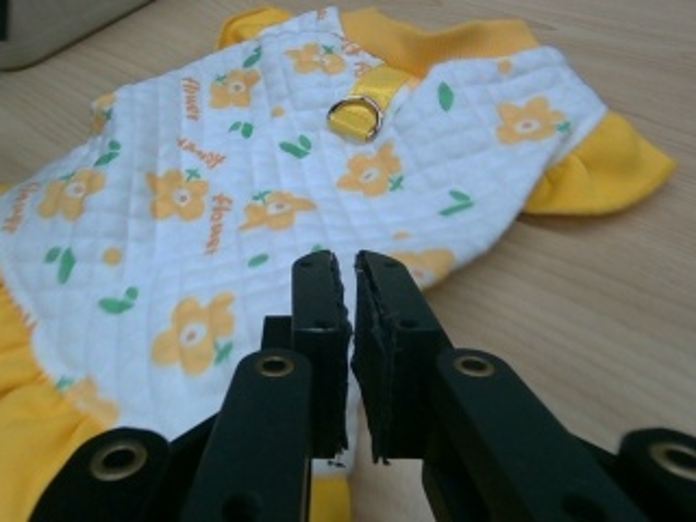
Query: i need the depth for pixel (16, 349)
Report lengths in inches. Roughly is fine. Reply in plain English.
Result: From where the picture was taken, pixel (16, 349) is about 6 inches away.
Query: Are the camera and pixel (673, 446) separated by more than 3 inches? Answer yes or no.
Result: no
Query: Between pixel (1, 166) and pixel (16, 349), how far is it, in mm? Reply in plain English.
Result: Going straight from pixel (16, 349) to pixel (1, 166) covers 133 millimeters.
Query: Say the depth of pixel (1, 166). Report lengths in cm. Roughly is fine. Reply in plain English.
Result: The estimated depth of pixel (1, 166) from the camera is 23 centimeters.
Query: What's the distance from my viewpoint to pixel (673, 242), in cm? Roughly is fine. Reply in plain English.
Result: Relative to the camera, pixel (673, 242) sits at a depth of 18 centimeters.
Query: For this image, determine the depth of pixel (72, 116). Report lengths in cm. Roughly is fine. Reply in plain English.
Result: Looking through the camera, pixel (72, 116) is about 25 centimeters away.
